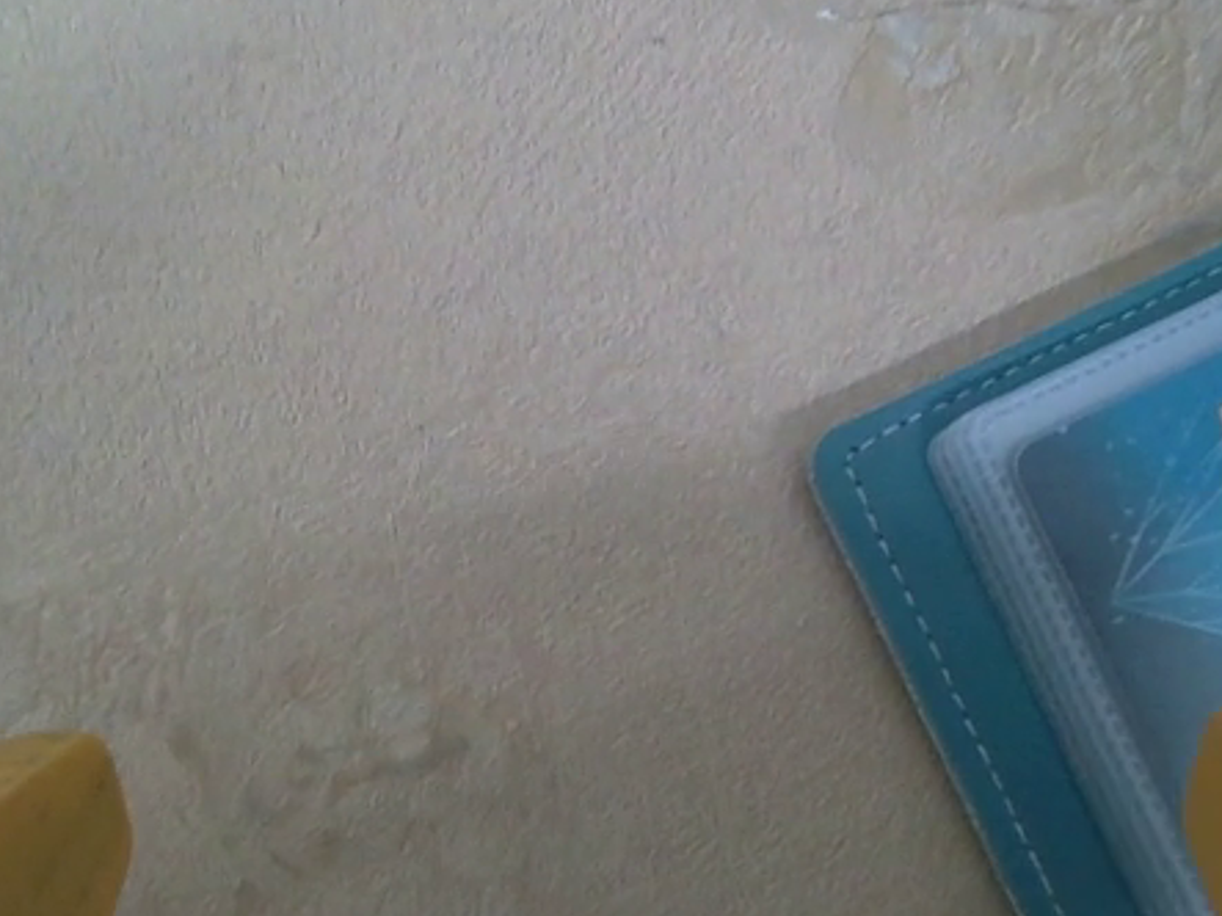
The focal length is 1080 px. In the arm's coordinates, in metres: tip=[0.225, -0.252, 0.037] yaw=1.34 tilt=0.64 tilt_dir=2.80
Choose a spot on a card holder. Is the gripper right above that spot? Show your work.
Card holder: pixel (1027, 649)
Where the gripper would land: (626, 728)
Error right in the image ~ 0.041 m
Error up in the image ~ 0.009 m
Image right, in the arm's axes = (cos(yaw), sin(yaw)) = (cos(1.34), sin(1.34)) = (0.229, 0.973)
Image up, in the arm's axes = (-sin(yaw), cos(yaw)) = (-0.973, 0.229)
Move = error right * image right + error up * image up = 0.041 * (0.229, 0.973) + 0.009 * (-0.973, 0.229) = (0.001, 0.042) m
New position = tip + move = (0.225, -0.252) + (0.001, 0.042) = (0.226, -0.210) m
Length of the move = sqrt(0.001**2 + 0.042**2) = 0.042 m
Lined up (within 0.02 m)? 0.042 >= 0.02, so no
